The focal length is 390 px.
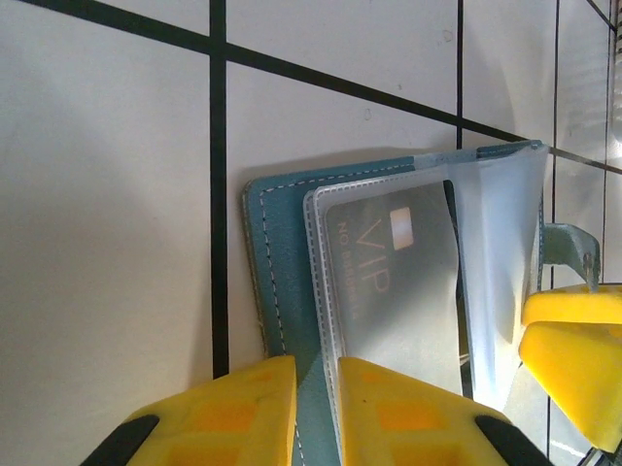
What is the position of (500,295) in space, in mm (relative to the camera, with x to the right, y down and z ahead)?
(71, 22, 142)

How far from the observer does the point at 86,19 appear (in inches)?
2.61

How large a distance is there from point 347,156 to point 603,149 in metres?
0.255

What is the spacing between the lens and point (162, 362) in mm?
77

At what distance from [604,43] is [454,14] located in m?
0.197

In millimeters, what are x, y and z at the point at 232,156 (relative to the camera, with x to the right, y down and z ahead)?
(-17, -17, 85)

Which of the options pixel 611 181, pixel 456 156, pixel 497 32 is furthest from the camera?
pixel 611 181

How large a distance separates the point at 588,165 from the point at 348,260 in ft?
0.774

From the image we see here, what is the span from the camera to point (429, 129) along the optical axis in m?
0.132

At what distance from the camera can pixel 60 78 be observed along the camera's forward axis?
2.53 inches

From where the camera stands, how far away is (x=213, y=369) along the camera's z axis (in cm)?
8.4

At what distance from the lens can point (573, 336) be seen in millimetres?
121

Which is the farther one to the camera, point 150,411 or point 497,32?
point 497,32

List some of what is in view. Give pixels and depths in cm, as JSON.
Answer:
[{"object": "grey credit card marked VIP", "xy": [389, 282], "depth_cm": 10.3}, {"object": "teal cover", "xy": [282, 252], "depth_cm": 8.8}]

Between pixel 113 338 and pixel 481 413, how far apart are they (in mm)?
67

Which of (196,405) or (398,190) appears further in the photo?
(398,190)

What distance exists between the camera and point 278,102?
92 mm

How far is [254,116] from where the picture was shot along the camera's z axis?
0.290 ft
